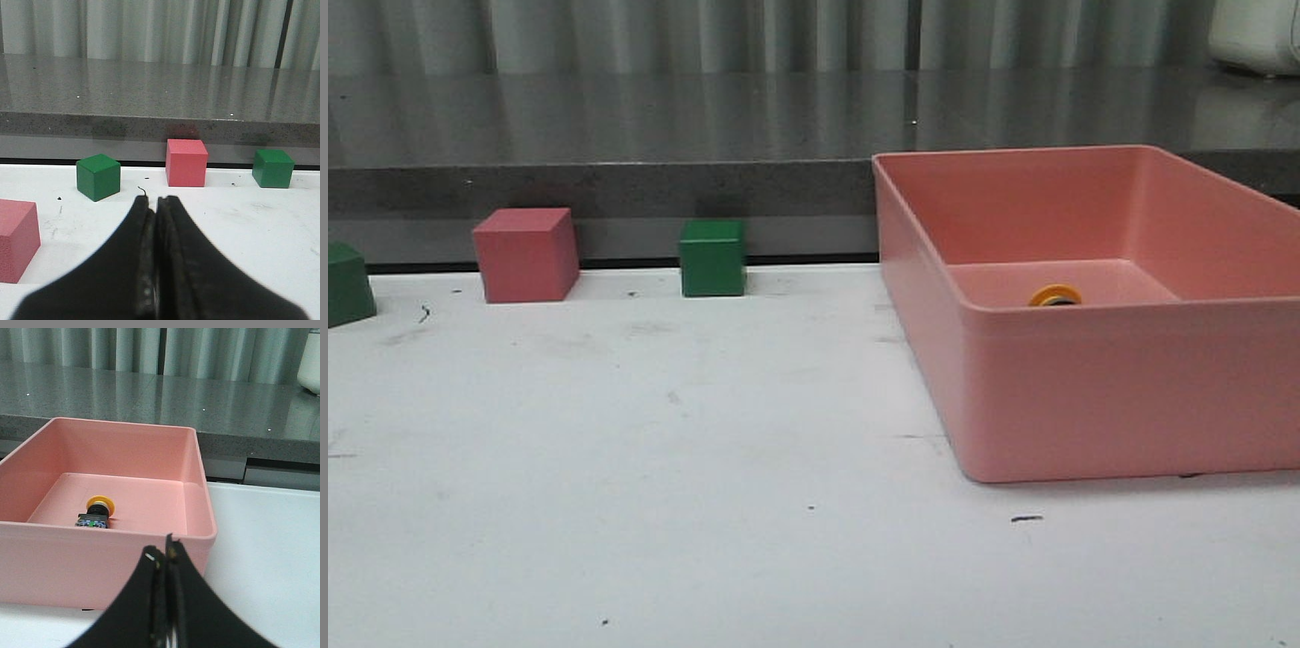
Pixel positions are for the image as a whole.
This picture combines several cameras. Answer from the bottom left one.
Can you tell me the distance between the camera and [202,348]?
1.080 m

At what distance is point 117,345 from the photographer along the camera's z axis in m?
1.108

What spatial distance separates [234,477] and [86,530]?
39.2 cm

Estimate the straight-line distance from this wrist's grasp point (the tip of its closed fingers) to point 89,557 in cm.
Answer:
18.6

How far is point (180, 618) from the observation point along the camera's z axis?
7.1 cm

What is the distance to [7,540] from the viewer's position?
28.1 centimetres

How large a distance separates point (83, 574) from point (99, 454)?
0.996ft

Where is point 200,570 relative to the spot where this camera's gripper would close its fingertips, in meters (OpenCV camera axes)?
(0.034, 0.045, 0.178)

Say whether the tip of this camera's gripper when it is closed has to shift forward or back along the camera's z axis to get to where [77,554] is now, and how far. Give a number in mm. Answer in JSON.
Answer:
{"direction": "forward", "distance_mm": 169}

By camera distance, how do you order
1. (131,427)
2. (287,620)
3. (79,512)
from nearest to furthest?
(287,620)
(79,512)
(131,427)

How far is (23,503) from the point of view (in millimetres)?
433

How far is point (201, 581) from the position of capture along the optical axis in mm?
87

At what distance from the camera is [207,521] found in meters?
0.312

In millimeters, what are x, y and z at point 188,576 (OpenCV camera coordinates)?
(8, 24, 89)

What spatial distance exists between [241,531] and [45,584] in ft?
0.901

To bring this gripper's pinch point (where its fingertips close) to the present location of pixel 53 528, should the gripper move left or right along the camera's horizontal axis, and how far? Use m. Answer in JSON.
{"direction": "left", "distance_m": 0.091}

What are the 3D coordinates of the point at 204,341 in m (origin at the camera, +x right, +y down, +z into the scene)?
(0.145, -0.480, 1.069)

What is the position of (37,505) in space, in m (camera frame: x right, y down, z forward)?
(-0.178, 0.026, 0.479)

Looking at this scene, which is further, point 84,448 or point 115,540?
point 84,448

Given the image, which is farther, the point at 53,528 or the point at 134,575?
the point at 53,528

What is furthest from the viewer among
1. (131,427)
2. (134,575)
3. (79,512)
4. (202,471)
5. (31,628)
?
(131,427)

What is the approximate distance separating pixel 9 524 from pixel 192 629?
0.244m

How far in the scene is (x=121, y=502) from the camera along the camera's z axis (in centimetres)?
51.0

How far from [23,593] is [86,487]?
0.828 ft

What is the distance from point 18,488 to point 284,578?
1.120ft

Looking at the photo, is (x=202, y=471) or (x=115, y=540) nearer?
(x=115, y=540)

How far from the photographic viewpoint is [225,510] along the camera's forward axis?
1.696 ft
